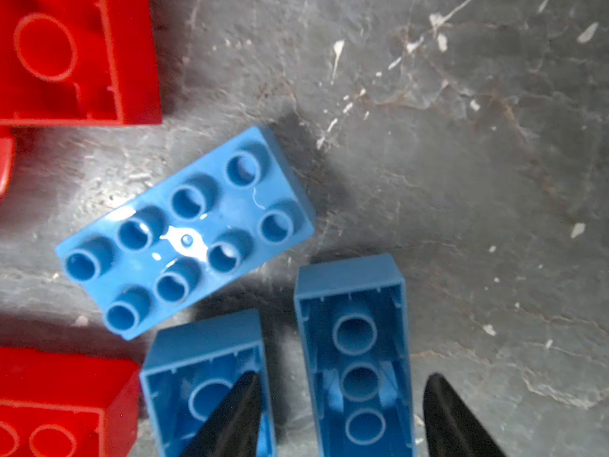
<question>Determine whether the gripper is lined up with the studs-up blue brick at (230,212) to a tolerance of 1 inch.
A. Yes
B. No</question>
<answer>B</answer>
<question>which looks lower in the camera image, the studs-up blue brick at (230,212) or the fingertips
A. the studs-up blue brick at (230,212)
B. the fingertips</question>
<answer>B</answer>
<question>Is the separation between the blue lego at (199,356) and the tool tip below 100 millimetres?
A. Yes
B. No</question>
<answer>A</answer>
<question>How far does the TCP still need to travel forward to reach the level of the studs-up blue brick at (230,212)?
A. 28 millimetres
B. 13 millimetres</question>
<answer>B</answer>
